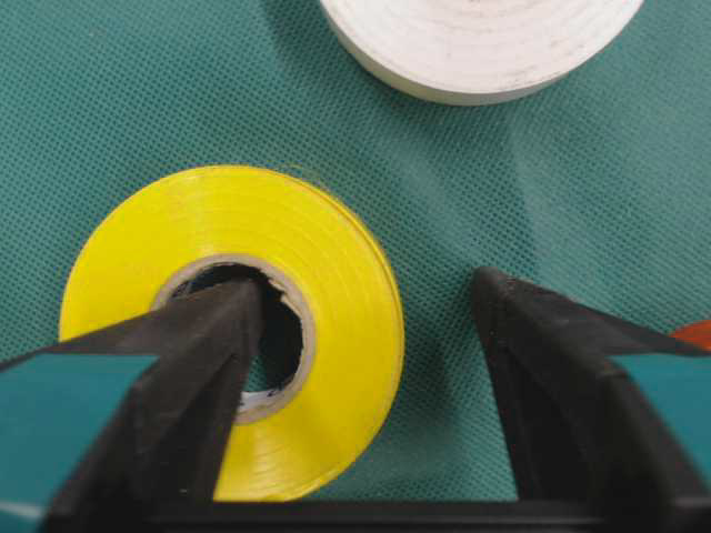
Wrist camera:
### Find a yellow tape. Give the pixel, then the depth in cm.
x=351, y=322, 14.7 cm

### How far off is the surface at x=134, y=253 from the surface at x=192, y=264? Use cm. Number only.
1.2

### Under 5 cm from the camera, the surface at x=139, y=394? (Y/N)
N

